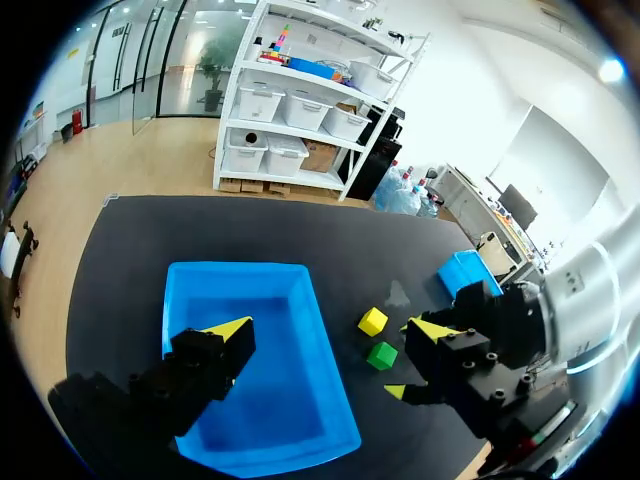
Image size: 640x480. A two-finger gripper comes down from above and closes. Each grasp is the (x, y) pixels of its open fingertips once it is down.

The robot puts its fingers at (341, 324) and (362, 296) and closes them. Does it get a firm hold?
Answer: No

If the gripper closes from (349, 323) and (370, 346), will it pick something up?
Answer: No

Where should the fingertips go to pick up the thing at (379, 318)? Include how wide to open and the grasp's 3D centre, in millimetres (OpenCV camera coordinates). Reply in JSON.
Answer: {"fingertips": [[356, 314], [381, 333]], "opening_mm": 53, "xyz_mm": [64, 127, 315]}

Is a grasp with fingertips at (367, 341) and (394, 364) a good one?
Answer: Yes

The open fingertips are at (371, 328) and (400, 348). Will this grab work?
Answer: No

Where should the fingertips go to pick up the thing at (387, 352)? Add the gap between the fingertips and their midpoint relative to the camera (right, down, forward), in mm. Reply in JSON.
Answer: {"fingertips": [[362, 347], [394, 365]], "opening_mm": 64, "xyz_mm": [75, 171, 280]}

